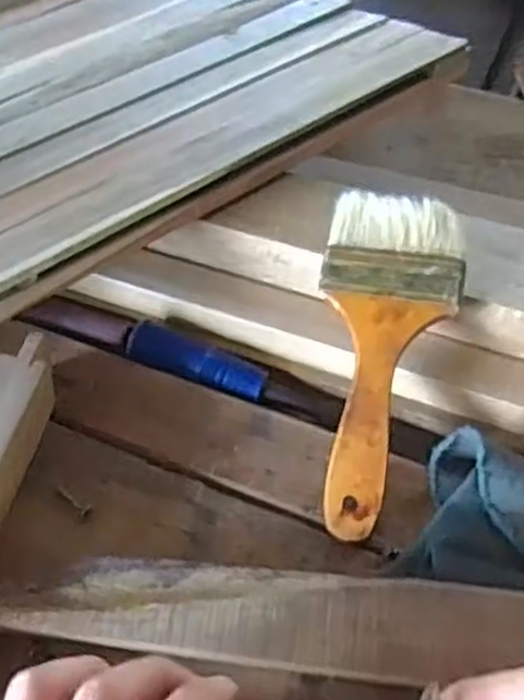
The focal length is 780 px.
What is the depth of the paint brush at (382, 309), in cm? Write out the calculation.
Opposite edges: (399, 194), (363, 541)
Physical size across the view ≈ 18.2 cm
Size in pixels = √((399 − 363)² + (541 − 194)²) = 349 px
Depth = focal length × physical size ÷ size in pixels = 780 × 18.2 ÷ 349 = 40.7 cm
